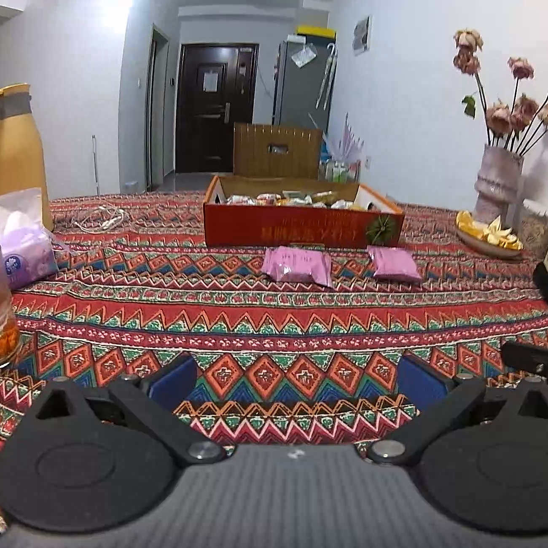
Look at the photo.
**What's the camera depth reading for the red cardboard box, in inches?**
18.3in.

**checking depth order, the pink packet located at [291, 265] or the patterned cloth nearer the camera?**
The patterned cloth.

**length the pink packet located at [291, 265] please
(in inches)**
3.6in.

